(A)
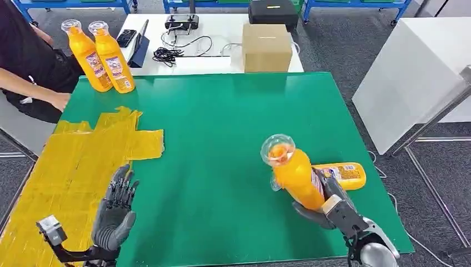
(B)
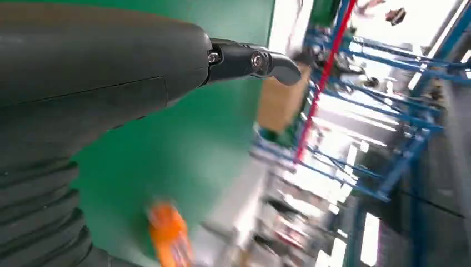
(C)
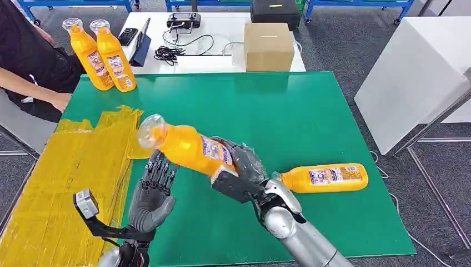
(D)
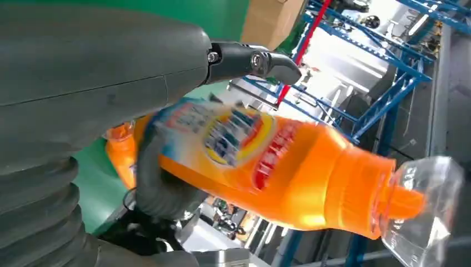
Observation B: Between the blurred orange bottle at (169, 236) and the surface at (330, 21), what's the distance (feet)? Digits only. 7.6
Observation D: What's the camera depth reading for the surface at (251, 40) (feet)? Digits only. 2.7
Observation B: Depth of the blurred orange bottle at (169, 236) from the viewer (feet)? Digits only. 1.7
